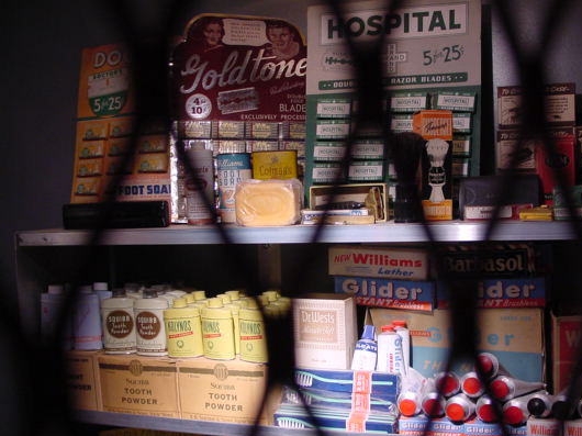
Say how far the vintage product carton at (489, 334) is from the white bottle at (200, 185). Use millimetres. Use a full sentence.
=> In the real scene, the vintage product carton at (489, 334) and the white bottle at (200, 185) are separated by 475 millimetres, point to point.
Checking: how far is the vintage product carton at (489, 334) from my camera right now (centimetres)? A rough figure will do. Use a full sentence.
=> The vintage product carton at (489, 334) sits 117 centimetres from the camera.
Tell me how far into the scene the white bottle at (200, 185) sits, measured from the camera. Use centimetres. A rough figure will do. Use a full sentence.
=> The estimated depth of the white bottle at (200, 185) from the camera is 125 centimetres.
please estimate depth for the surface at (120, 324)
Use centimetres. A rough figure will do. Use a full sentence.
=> The z-distance from the camera to the surface at (120, 324) is 125 centimetres.
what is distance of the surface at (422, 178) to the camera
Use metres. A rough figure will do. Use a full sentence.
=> Measured from the camera, the surface at (422, 178) is 1.15 metres away.
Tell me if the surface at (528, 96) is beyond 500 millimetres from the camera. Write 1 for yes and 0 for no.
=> 1
